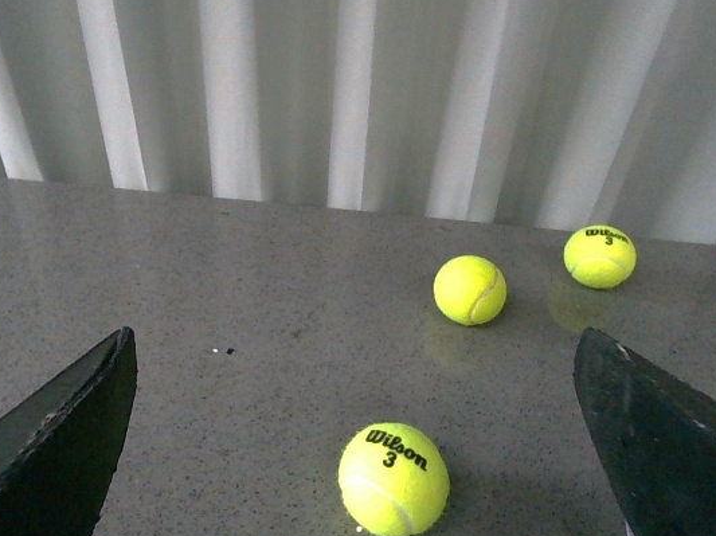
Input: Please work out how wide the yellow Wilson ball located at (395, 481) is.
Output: 6.8 centimeters
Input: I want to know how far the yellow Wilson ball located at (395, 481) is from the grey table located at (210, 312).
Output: 27.2 centimeters
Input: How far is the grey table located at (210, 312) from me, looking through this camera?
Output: 53.5 centimeters
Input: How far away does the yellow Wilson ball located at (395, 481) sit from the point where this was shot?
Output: 31.7 centimeters
